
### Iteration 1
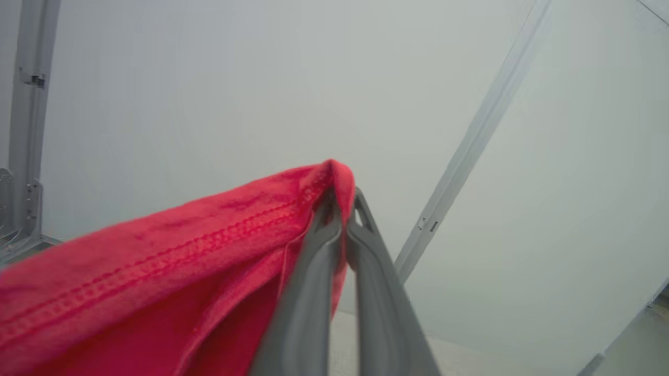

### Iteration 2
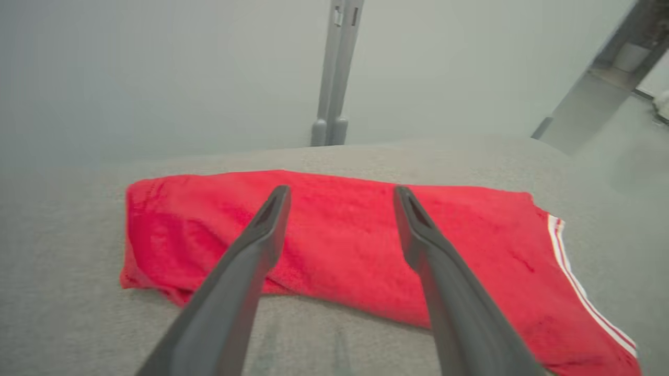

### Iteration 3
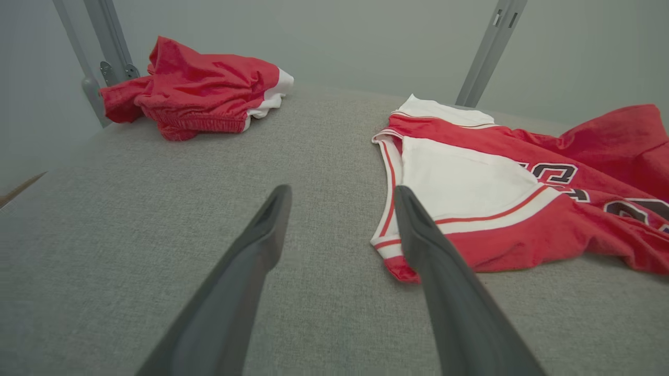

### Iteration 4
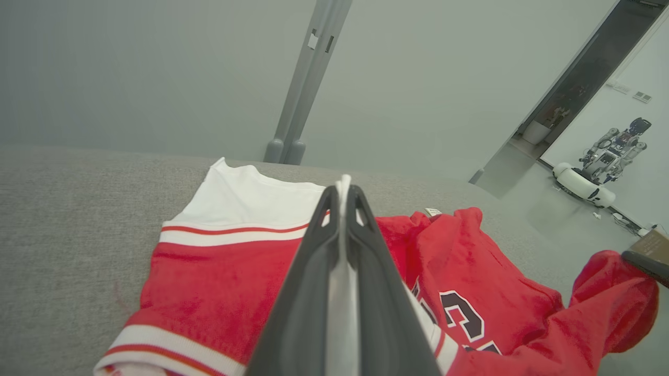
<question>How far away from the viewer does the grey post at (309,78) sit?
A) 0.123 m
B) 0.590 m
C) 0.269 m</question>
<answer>B)</answer>
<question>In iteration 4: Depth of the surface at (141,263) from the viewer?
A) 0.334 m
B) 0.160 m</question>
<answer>B)</answer>
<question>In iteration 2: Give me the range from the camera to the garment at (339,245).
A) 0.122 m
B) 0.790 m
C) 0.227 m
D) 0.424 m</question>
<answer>C)</answer>
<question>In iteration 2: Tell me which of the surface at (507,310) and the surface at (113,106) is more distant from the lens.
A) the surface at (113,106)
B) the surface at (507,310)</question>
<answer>A)</answer>
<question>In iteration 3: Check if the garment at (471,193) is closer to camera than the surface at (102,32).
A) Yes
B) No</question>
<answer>A)</answer>
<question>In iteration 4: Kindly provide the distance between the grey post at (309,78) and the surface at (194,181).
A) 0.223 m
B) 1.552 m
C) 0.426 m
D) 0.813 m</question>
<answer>C)</answer>
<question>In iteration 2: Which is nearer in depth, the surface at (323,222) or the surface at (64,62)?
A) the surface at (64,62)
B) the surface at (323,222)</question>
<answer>B)</answer>
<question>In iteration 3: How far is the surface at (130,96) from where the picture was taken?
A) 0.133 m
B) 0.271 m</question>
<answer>B)</answer>
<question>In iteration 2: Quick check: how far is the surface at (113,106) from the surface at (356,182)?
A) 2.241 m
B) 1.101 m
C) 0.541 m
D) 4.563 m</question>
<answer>C)</answer>
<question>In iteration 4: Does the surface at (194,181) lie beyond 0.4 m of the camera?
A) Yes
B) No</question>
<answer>B)</answer>
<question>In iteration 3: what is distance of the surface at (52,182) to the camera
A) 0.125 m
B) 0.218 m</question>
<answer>B)</answer>
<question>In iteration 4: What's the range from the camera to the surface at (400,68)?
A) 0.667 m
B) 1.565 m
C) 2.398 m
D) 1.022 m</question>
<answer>A)</answer>
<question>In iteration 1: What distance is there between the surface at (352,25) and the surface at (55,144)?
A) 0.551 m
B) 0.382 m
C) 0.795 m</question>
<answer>C)</answer>
